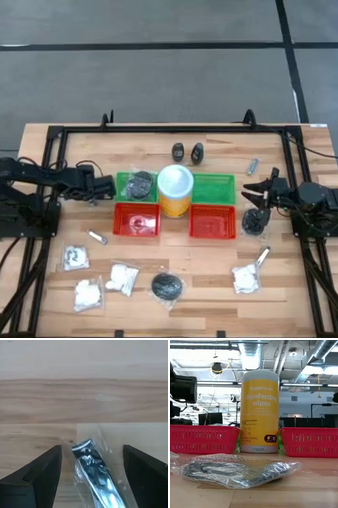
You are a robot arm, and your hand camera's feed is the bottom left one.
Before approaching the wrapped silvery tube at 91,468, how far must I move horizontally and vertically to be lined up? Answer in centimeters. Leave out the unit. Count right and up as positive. -0.2, -1.4
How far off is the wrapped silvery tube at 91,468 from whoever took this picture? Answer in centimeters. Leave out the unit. 11.3
